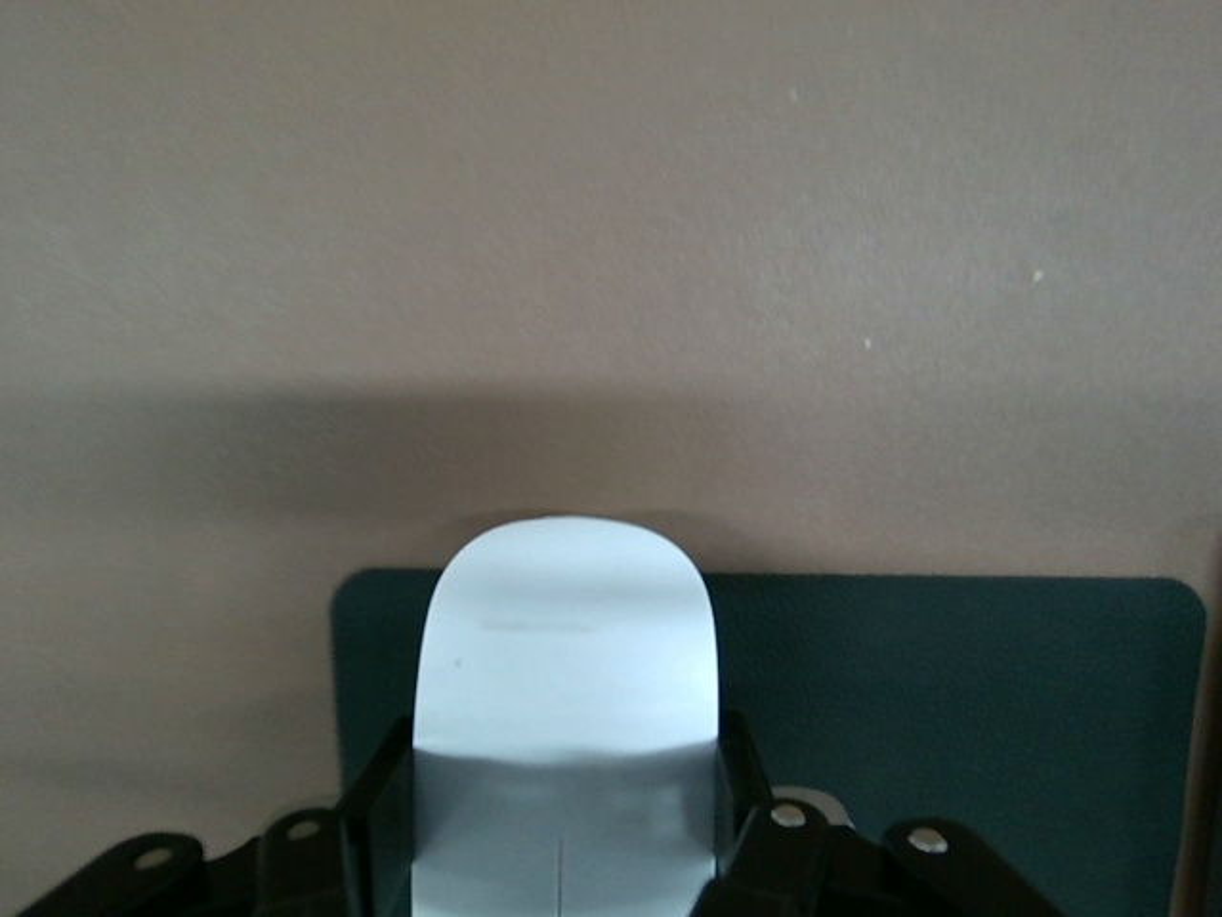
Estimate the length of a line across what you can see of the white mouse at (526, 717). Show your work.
True size ~ 5.9 cm
Endpoints: (415, 717), (718, 717)
Size in the image = 718 - 415 = 303 px
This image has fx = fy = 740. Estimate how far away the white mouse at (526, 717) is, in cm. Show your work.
Depth = focal length * true size / size in the image = 740 * 5.9 / 303 = 14.4 cm
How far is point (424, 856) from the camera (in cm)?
14.3
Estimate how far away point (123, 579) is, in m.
0.178
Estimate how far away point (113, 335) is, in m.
0.170
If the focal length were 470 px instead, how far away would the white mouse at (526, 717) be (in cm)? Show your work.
Depth = focal length * true size / size in the image = 470 * 5.9 / 303 = 9.2 cm
